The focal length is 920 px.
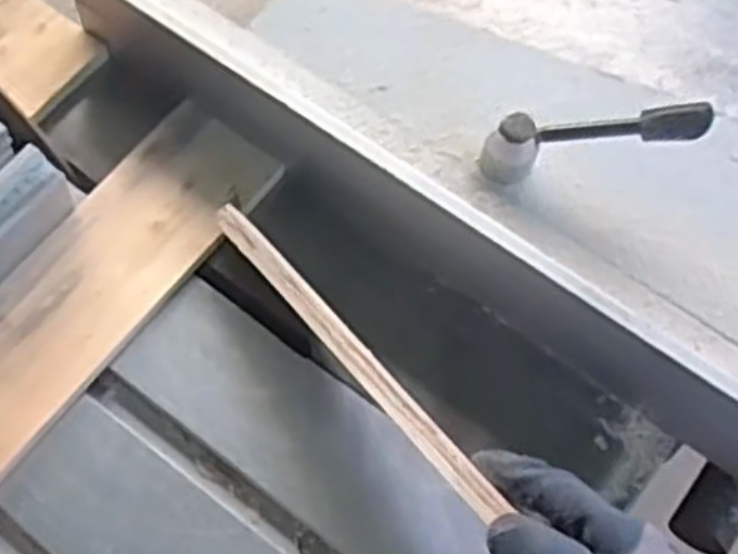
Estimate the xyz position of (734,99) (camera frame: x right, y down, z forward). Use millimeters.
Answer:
(255, -123, 691)

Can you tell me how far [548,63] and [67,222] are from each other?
1.099 feet

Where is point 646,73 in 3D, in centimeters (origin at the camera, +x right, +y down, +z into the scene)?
(19.8, -14.5, 70.1)

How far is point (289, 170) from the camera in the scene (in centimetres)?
63.3

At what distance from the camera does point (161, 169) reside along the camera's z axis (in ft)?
2.048

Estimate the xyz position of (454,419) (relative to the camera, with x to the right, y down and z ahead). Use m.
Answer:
(0.053, 0.090, 0.581)

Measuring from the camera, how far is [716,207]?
59.9 cm

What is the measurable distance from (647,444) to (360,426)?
0.176 meters

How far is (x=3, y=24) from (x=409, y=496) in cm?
44.9

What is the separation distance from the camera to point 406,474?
1.832 ft

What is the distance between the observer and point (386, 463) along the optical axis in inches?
22.11

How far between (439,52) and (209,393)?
0.895ft

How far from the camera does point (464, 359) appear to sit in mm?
588

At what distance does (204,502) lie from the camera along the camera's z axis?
0.536m

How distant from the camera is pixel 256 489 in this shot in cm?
54.5

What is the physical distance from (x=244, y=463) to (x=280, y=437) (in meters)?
0.028

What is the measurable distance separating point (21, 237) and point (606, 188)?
373mm

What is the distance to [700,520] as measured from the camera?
1.988ft
